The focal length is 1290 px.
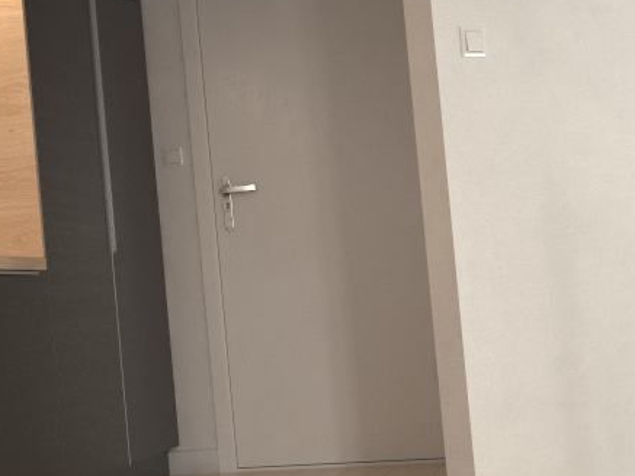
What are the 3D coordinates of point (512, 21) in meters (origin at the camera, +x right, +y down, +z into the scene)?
(0.50, -0.57, 3.51)

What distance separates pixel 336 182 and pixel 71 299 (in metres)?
1.31

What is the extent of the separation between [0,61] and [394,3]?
5.46 feet

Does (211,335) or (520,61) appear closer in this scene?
(520,61)

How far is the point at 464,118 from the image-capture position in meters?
3.39

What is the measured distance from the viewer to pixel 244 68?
510 cm

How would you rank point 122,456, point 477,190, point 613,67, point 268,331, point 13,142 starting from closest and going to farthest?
point 477,190, point 613,67, point 13,142, point 122,456, point 268,331

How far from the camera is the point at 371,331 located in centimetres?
497

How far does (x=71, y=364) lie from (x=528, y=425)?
4.86 ft

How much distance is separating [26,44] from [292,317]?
5.29 feet

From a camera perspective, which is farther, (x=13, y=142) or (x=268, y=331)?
(x=268, y=331)

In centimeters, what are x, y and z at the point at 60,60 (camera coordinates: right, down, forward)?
(-85, -59, 425)

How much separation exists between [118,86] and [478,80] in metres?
1.80

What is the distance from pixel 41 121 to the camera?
403 cm

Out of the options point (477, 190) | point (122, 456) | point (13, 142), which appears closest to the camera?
point (477, 190)

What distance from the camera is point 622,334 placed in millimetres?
3628

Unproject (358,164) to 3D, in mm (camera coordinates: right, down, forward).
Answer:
(150, -279, 5006)

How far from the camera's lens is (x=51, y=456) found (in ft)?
12.6

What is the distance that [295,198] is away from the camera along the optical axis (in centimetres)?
505

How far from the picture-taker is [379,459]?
495 centimetres

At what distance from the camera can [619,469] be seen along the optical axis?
3575 mm

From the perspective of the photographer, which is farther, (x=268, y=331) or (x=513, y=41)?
(x=268, y=331)

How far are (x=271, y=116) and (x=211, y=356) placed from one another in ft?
3.19
